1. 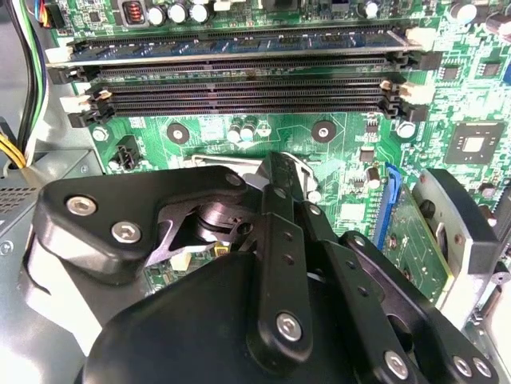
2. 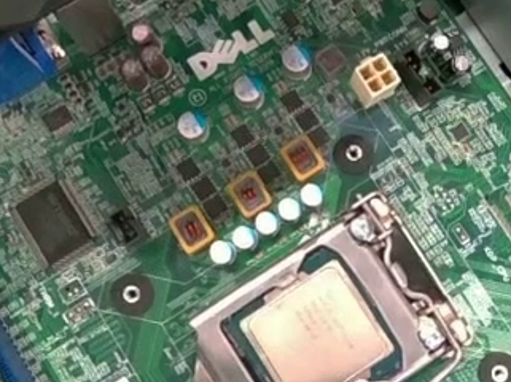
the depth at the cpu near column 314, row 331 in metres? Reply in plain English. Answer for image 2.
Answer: Approximately 0.173 m.
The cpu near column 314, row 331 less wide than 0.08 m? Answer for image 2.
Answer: Yes
